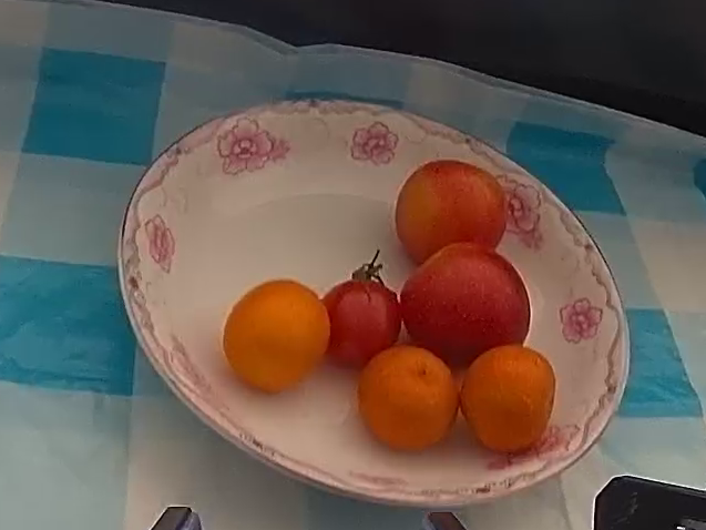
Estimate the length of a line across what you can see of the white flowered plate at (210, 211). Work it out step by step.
Real size ~ 18.3 cm
Edges: (137, 189), (613, 416)
Apparent size = sqrt((613 - 137)**2 + (416 - 189)**2) = 527 px
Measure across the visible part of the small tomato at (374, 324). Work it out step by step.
Real size ~ 2.4 cm
Edges: (330, 326), (400, 323)
Apparent size = sqrt((400 - 330)**2 + (326 - 323)**2) = 70 px
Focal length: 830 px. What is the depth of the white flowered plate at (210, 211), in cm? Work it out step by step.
Depth = focal length * real size / apparent size = 830 * 18.3 / 527 = 28.8 cm
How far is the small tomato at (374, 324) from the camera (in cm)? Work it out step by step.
Depth = focal length * real size / apparent size = 830 * 2.4 / 70 = 28.5 cm
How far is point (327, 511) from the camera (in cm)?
26.2
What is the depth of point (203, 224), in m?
0.31
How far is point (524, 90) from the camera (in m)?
0.37
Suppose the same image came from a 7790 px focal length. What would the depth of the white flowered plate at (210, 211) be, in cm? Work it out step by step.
Depth = focal length * real size / apparent size = 7790 * 18.3 / 527 = 270.5 cm
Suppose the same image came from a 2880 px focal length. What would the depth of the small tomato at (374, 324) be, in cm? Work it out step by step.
Depth = focal length * real size / apparent size = 2880 * 2.4 / 70 = 98.7 cm
